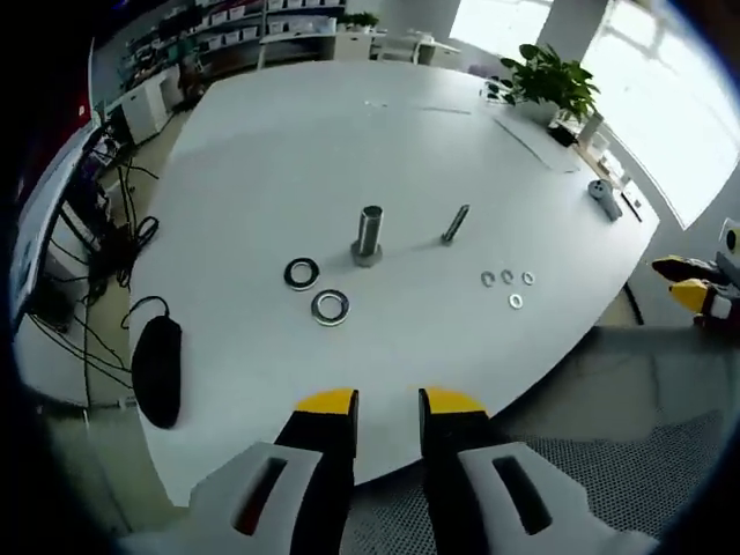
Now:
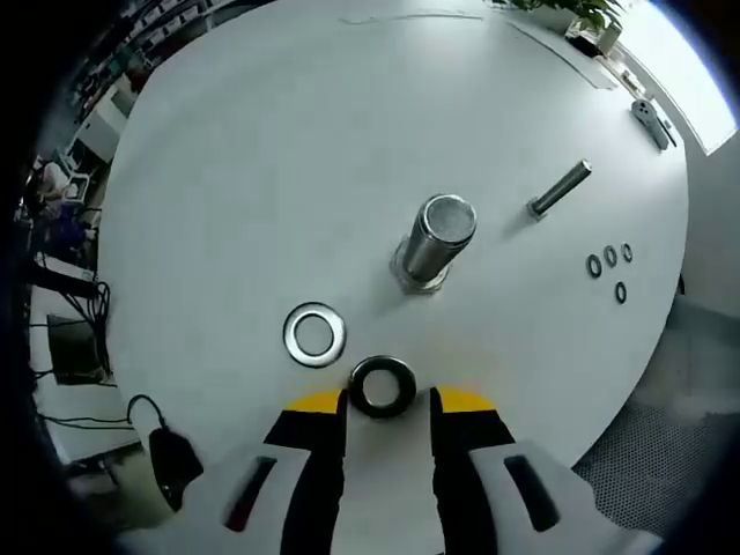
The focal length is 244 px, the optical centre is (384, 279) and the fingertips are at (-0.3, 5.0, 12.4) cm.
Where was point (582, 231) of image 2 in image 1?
[483, 257]
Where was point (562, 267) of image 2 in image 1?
[459, 274]
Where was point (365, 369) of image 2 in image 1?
[324, 291]
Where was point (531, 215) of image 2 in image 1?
[442, 241]
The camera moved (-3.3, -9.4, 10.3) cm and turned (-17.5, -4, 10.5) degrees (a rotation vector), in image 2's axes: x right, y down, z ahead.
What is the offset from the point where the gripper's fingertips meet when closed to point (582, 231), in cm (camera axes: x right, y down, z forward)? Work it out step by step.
Match in image 1: (483, 257)
Lens distortion: too large to triangulate
Depth ≈ 14.6 cm
Right of the camera ≈ 16.0 cm
Down from the camera ≈ -3.9 cm
Offset = (right, down, depth) - fingertips = (16.0, -3.9, 14.6) - (-0.3, 5.0, 12.4) = (16.3, -8.9, 2.2) cm
Between the fingers? no
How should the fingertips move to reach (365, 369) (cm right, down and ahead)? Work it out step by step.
Match in image 1: (324, 291)
Lens distortion: small
Corrected for the turn = (324, 291) rotated by (17.5, 4, -10.5) degrees = (337, 225)
Disparity in y = 225 - 369 = -144 px
Pixels from centre = 225 - 279 = -54 px
Depth = (focal length * move down - pixels from centre * move ahead) / disparity = (244 * (-9.4) - (-54) * 10.3) / (-144) = (-2293.6 - (-556.2)) / (-144) = -1737.4 / (-144) = 12.1 cm
Right of the camera ≈ -1.0 cm
Down from the camera ≈ 4.6 cm
Offset = (right, down, depth) - fingertips = (-1.0, 4.6, 12.1) - (-0.3, 5.0, 12.4) = (-0.7, -0.4, -0.3) cm
Between the fingers? yes
